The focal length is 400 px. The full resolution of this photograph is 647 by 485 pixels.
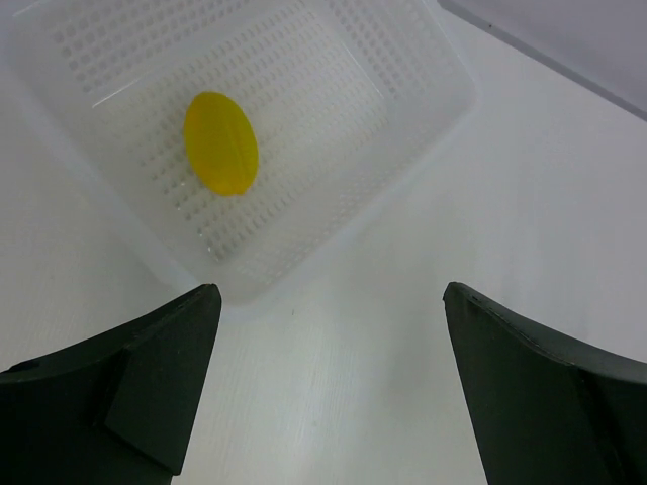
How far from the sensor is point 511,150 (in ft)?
1.767

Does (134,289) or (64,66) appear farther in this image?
(134,289)

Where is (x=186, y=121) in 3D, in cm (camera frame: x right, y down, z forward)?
(-12.3, -10.5, 34.0)

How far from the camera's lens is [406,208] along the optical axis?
1.531ft

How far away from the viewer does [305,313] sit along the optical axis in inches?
16.10

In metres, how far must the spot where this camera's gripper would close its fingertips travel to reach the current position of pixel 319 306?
0.271

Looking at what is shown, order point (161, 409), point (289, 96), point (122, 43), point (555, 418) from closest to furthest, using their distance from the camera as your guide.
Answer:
point (555, 418) → point (161, 409) → point (122, 43) → point (289, 96)

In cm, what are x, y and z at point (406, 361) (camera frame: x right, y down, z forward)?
(8.9, 13.4, 44.7)

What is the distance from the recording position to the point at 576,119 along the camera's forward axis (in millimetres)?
597

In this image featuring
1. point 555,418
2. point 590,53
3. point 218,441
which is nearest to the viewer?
point 555,418

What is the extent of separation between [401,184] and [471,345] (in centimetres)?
24.0

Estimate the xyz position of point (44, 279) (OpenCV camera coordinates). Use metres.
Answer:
(-0.239, 0.030, 0.329)

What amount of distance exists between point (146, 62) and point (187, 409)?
0.350m

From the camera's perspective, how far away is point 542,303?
1.739 ft

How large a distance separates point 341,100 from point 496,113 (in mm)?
236

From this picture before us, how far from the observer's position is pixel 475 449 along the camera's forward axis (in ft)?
1.538

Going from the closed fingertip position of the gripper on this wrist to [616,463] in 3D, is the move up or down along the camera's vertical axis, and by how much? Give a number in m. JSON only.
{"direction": "down", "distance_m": 0.017}

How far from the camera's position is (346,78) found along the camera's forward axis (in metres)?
0.448

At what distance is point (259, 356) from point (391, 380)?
15.3cm

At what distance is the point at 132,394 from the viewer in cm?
8.7

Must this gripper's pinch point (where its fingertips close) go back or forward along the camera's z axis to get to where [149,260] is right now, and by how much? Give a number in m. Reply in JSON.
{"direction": "forward", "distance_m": 0.117}

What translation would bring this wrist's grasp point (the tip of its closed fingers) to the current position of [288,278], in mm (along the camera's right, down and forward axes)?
(-31, 8, 151)

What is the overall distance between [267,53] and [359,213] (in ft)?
0.712

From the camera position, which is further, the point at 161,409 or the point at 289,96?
the point at 289,96

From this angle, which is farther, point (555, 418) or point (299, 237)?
point (299, 237)

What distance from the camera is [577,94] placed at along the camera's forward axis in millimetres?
604

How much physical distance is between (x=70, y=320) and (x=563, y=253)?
0.598 metres
